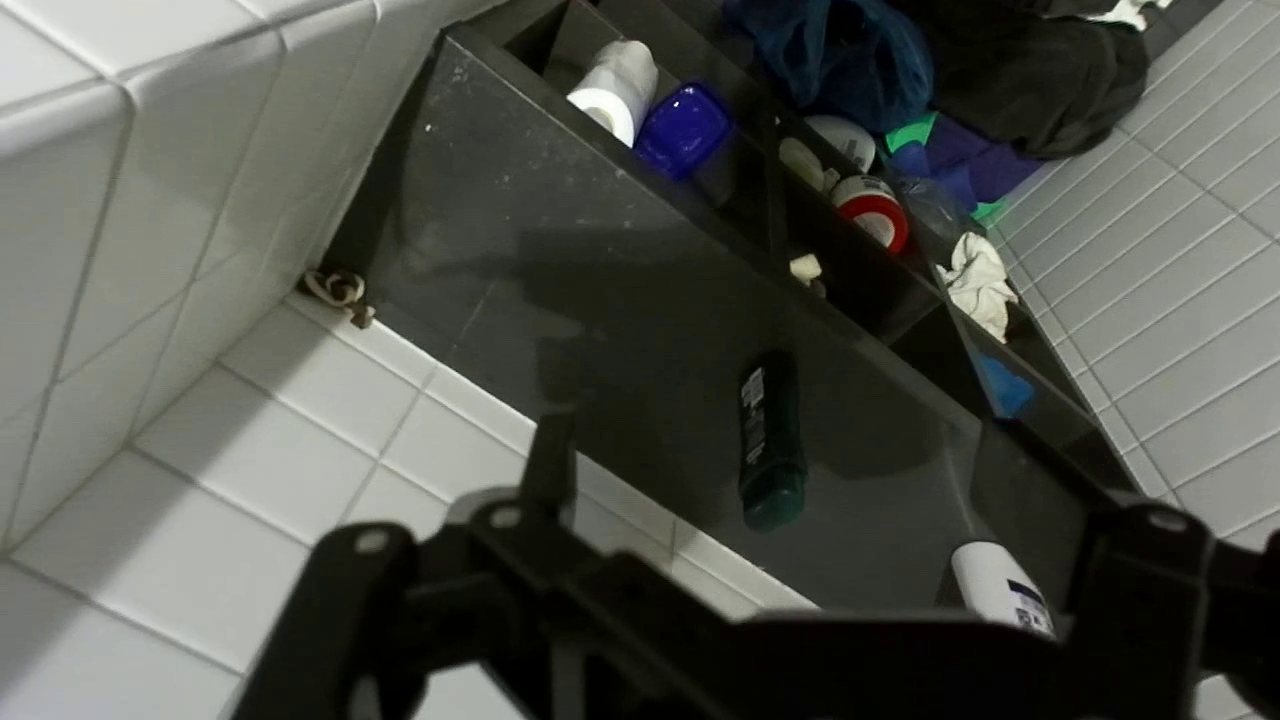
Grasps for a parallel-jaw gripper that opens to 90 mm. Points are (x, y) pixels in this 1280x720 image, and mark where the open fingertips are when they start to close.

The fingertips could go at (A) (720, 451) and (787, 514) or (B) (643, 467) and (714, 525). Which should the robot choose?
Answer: A

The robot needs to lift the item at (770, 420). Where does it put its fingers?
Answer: [[712, 501], [840, 440]]

